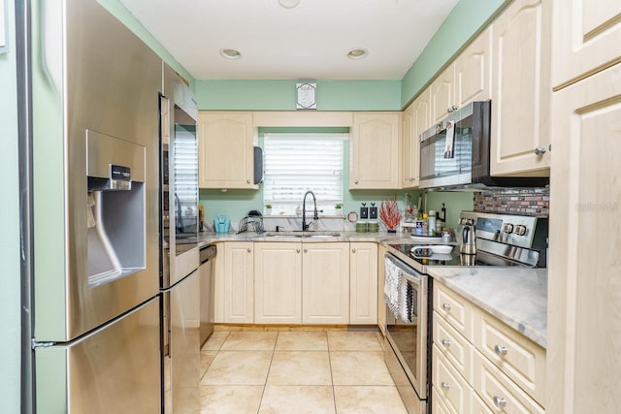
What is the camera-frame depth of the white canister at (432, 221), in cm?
290.4
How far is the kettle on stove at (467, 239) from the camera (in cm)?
193.9
